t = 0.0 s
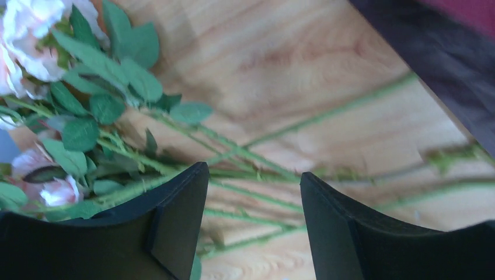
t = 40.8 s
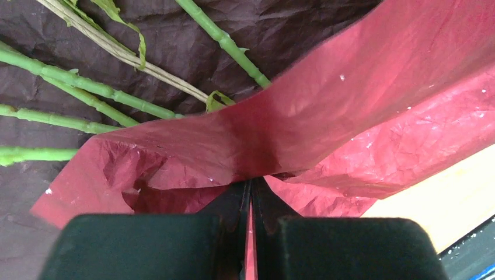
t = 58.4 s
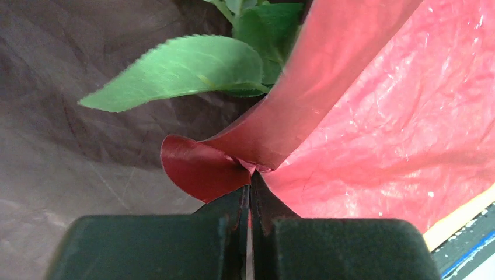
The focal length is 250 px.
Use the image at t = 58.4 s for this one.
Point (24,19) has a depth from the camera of 4 inches.
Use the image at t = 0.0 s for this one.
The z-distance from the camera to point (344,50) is 7 inches.
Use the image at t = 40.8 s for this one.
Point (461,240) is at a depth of 9 inches.
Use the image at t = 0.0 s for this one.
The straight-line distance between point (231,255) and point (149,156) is 5 inches.
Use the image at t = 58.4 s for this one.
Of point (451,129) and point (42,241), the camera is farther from point (451,129).
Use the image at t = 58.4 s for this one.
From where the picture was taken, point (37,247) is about 5 inches away.
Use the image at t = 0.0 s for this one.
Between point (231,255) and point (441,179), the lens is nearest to point (441,179).
